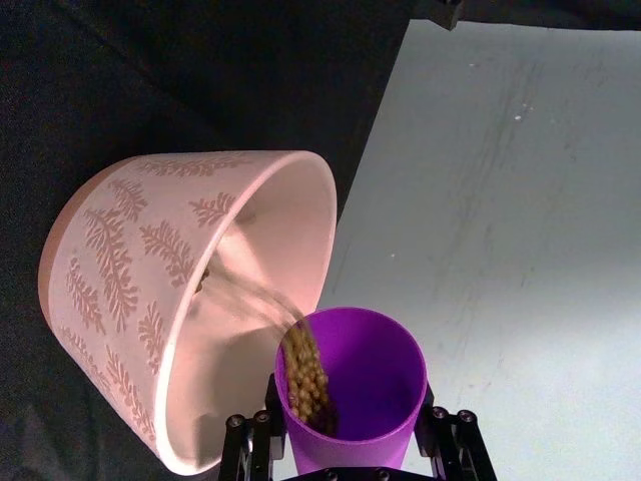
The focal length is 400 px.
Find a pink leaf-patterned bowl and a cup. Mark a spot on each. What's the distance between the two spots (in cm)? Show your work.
Pink leaf-patterned bowl: at (181, 260), depth ≈ 11.3 cm
Cup: at (373, 363), depth ≈ 16.3 cm
Offset in the image plane ≈ 7.6 cm
Depth offset = 16.3 − 11.3 = 5.0 cm
Distance = √(offset in the image plane² + depth offset²) = √(7.6² + 5.0²) = 9.1 cm
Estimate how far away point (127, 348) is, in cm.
11.7
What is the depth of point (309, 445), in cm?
13.3
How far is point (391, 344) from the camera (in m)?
0.157
